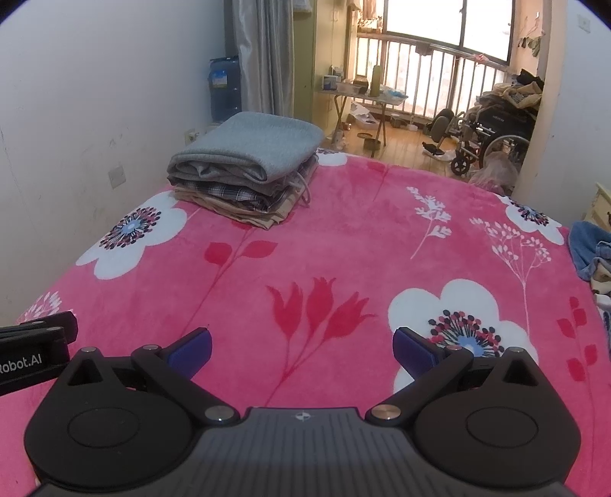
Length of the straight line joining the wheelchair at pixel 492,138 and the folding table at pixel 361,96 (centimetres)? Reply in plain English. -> I'd say 94.0 cm.
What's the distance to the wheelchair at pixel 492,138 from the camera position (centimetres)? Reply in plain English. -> The depth is 147.7 cm.
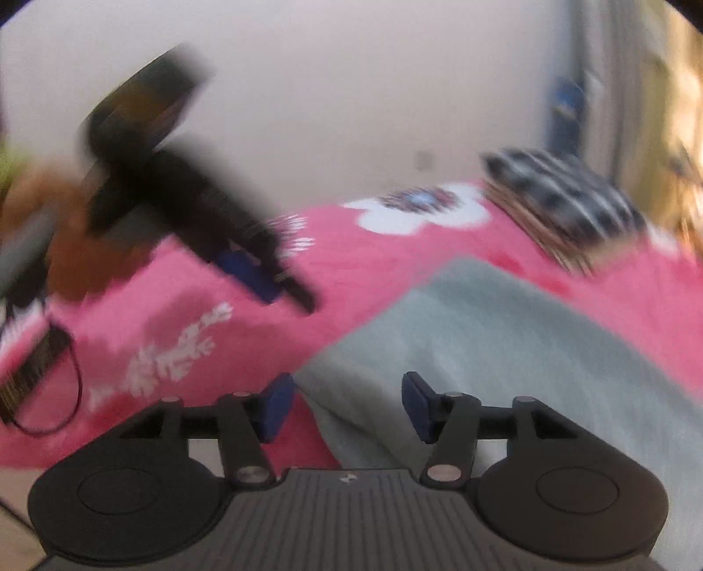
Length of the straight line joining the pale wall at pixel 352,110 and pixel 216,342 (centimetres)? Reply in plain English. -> I'd say 104.0 cm.
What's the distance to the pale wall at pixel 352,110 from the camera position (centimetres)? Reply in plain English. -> The depth is 103.4 cm.
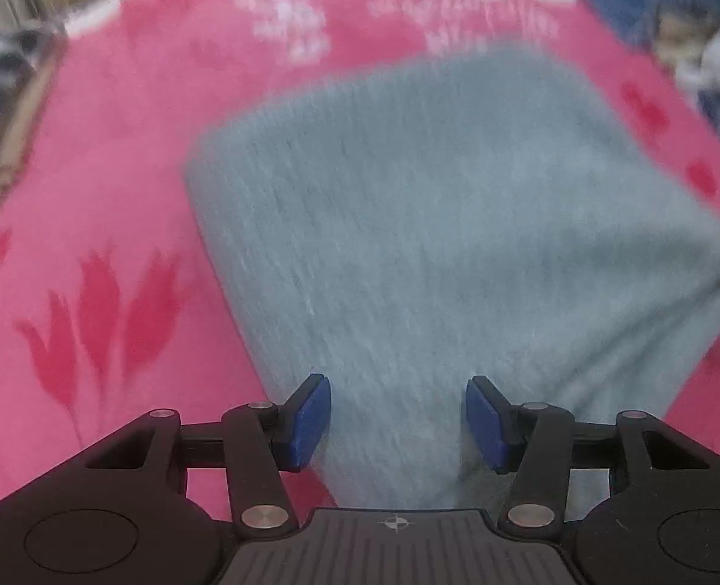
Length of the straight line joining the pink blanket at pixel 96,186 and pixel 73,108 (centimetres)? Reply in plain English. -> I'd say 12.7 cm.
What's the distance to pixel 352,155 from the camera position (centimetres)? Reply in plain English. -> The depth is 20.6 cm.
